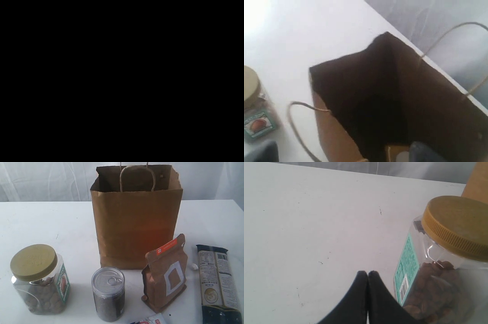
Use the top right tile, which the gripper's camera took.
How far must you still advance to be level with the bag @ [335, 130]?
About 5.7 in

